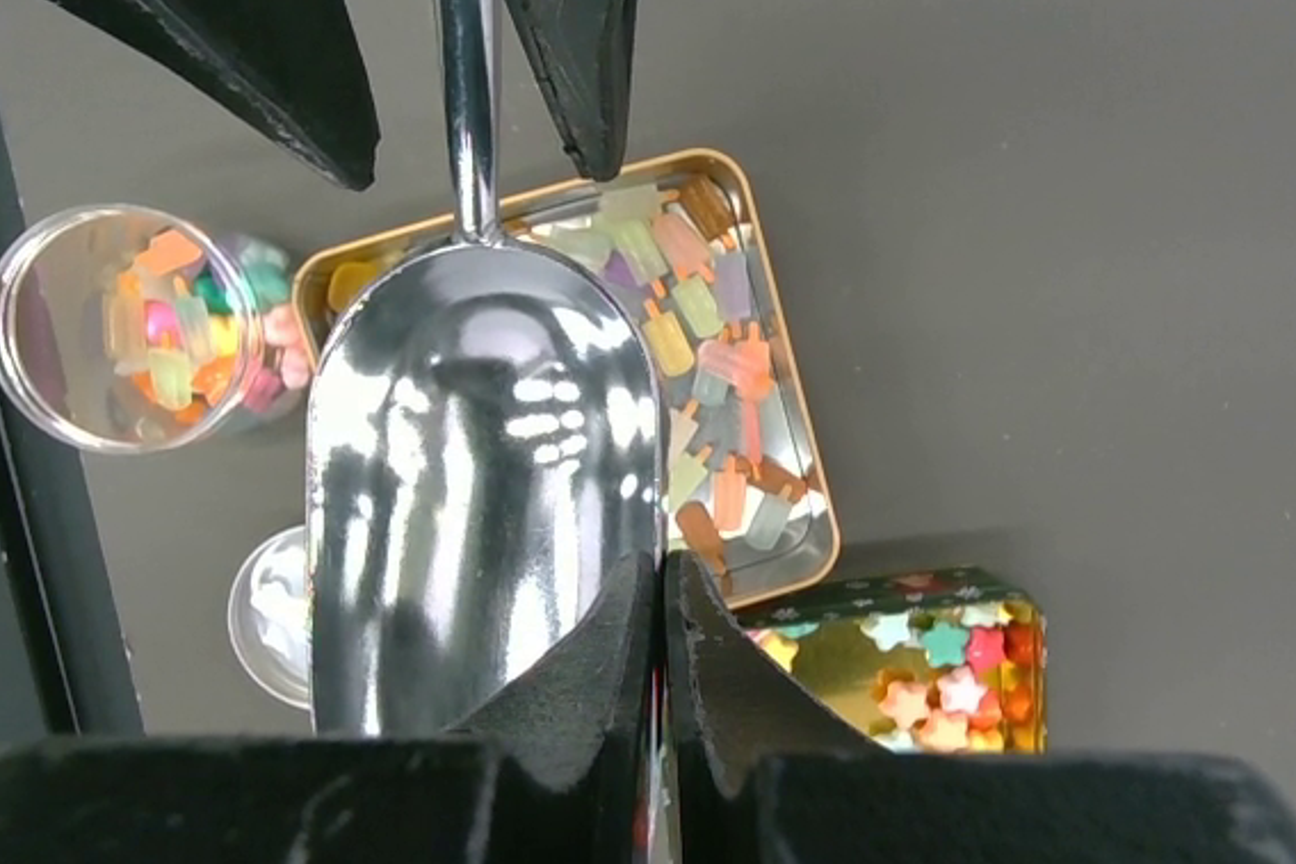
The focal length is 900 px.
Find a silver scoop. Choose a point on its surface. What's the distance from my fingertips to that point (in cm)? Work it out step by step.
Where the fingertips would meet: pixel (664, 578), depth ≈ 14.9 cm
Silver scoop: pixel (487, 466), depth ≈ 15.1 cm
Ahead = object depth − fingertip depth = 15.1 − 14.9 = 0.2 cm
Right of the fingertips ≈ -3.0 cm
Down from the fingertips ≈ -1.9 cm
Distance = √(ahead² + right² + down²) = √(0.2² + (-3.0)² + (-1.9)²) = 3.6 cm
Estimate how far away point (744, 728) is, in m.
0.080
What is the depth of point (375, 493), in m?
0.147
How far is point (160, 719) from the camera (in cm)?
41.2
